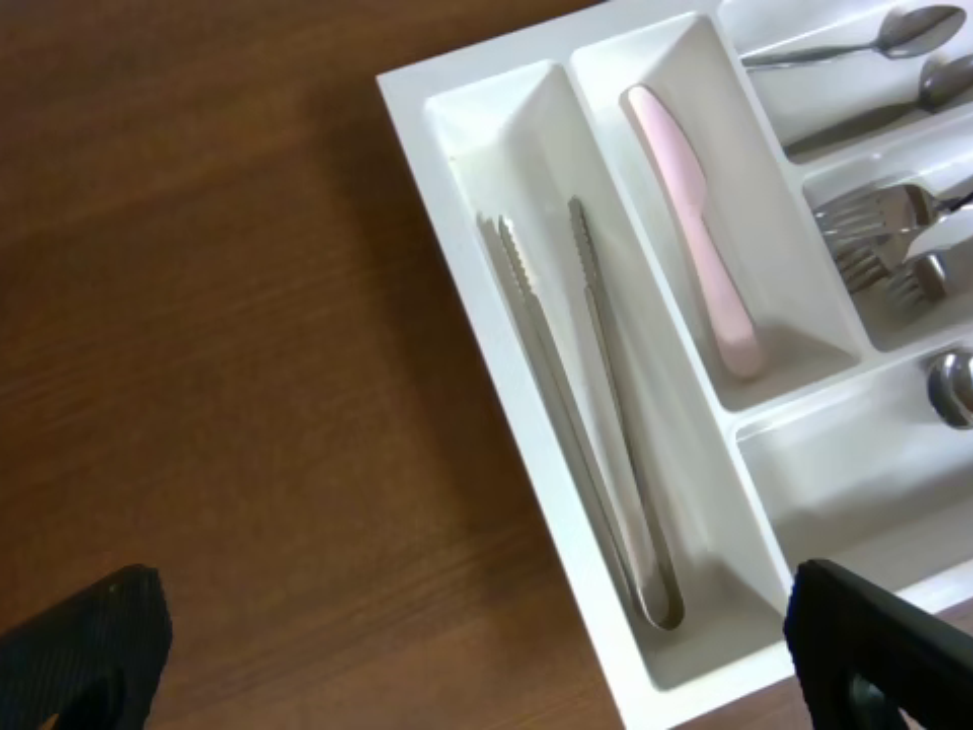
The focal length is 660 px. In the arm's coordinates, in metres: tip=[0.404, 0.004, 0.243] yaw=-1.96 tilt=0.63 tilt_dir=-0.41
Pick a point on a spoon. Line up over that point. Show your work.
Spoon: pixel (919, 31)
Spot straight below the gripper: (473, 513)
Gap right in the picture ≈ 0.259 m
Gap up in the picture ≈ 0.278 m
Picture right, in the arm's axes = (cos(yaw), sin(yaw)) = (cos(-1.96), sin(-1.96)) = (-0.379, -0.925)
Picture up, in the arm's axes = (-sin(yaw), cos(yaw)) = (0.925, -0.379)
Move = gap right * picture right + gap up * picture up = 0.259 * (-0.379, -0.925) + 0.278 * (0.925, -0.379) = (0.159, -0.345) m
Target = tip + move = (0.404, 0.004) + (0.159, -0.345) = (0.563, -0.341) m
Length of the move = sqrt(0.159^2 + (-0.345)^2) = 0.380 m
Lined up before the move (within 0.02 m)? 0.380 >= 0.02, so no
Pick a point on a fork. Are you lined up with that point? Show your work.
Fork: pixel (933, 276)
Spot straight below the gripper: (473, 513)
Gap right in the picture ≈ 0.260 m
Gap up in the picture ≈ 0.133 m
Picture right, in the arm's axes = (cos(yaw), sin(yaw)) = (cos(-1.96), sin(-1.96)) = (-0.379, -0.925)
Picture up, in the arm's axes = (-sin(yaw), cos(yaw)) = (0.925, -0.379)
Move = gap right * picture right + gap up * picture up = 0.260 * (-0.379, -0.925) + 0.133 * (0.925, -0.379) = (0.024, -0.291) m
Target = tip + move = (0.404, 0.004) + (0.024, -0.291) = (0.428, -0.287) m
Length of the move = sqrt(0.024^2 + (-0.291)^2) = 0.292 m
Lined up (within 0.02 m)? 0.292 >= 0.02, so no
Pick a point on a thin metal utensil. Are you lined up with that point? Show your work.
Thin metal utensil: pixel (639, 550)
Spot straight below the gripper: (473, 513)
Gap right in the picture ≈ 0.087 m
Gap up in the picture ≈ -0.019 m
Picture right, in the arm's axes = (cos(yaw), sin(yaw)) = (cos(-1.96), sin(-1.96)) = (-0.379, -0.925)
Picture up, in the arm's axes = (-sin(yaw), cos(yaw)) = (0.925, -0.379)
Move = gap right * picture right + gap up * picture up = 0.087 * (-0.379, -0.925) + (-0.019) * (0.925, -0.379) = (-0.051, -0.073) m
Target = tip + move = (0.404, 0.004) + (-0.051, -0.073) = (0.353, -0.069) m
Length of the move = sqrt((-0.051)^2 + (-0.073)^2) = 0.089 m
Lined up (within 0.02 m)? 0.089 >= 0.02, so no
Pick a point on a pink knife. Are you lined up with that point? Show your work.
Pink knife: pixel (671, 155)
Spot straight below the gripper: (473, 513)
Gap right in the picture ≈ 0.110 m
Gap up in the picture ≈ 0.199 m
Picture right, in the arm's axes = (cos(yaw), sin(yaw)) = (cos(-1.96), sin(-1.96)) = (-0.379, -0.925)
Picture up, in the arm's axes = (-sin(yaw), cos(yaw)) = (0.925, -0.379)
Move = gap right * picture right + gap up * picture up = 0.110 * (-0.379, -0.925) + 0.199 * (0.925, -0.379) = (0.142, -0.177) m
Target = tip + move = (0.404, 0.004) + (0.142, -0.177) = (0.546, -0.173) m
Length of the move = sqrt(0.142^2 + (-0.177)^2) = 0.227 m
Lined up (within 0.02 m)? 0.227 >= 0.02, so no
